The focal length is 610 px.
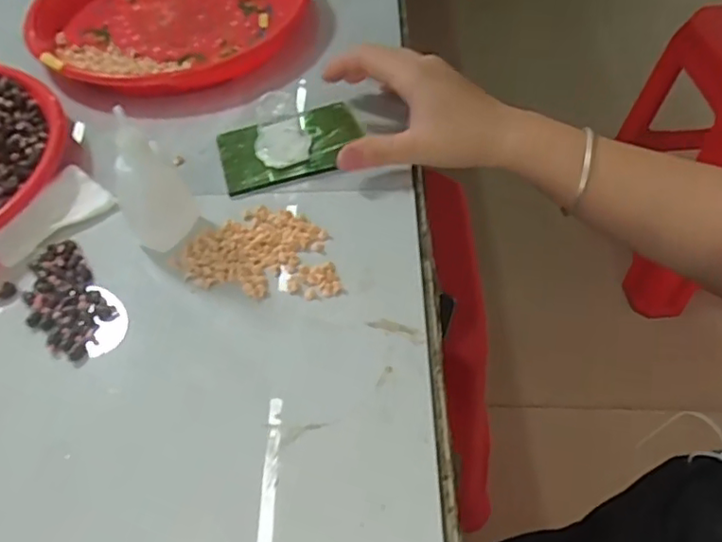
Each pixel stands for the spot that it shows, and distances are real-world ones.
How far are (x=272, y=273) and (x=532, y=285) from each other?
860 millimetres

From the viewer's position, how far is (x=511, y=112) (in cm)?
40.9

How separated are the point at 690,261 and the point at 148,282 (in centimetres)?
34.5

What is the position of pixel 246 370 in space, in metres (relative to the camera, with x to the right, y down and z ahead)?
(-0.062, 0.053, 0.331)

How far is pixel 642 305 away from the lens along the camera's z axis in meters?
1.174

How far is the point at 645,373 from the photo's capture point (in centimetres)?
122.5

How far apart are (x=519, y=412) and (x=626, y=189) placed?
2.723 ft

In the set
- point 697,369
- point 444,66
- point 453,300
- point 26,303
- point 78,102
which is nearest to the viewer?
point 26,303

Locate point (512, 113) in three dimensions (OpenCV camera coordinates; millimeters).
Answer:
(101, -105, 410)

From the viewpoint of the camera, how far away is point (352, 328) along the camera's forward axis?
0.347 metres

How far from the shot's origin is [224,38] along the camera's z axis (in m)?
0.520

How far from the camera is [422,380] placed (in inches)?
12.83

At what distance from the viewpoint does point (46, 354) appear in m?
0.338

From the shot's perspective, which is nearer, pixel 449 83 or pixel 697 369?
pixel 449 83

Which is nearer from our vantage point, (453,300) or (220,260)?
(220,260)

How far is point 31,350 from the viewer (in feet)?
1.116

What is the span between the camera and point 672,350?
3.905 ft

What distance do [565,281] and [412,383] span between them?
0.892 meters

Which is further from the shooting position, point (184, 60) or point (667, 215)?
point (184, 60)

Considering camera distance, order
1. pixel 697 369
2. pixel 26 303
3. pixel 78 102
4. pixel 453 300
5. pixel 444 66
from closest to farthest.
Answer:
1. pixel 26 303
2. pixel 444 66
3. pixel 78 102
4. pixel 453 300
5. pixel 697 369

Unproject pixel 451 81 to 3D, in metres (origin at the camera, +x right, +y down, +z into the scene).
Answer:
(0.058, -0.121, 0.395)

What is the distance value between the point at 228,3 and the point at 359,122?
0.194 metres

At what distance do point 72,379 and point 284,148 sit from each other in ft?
0.667
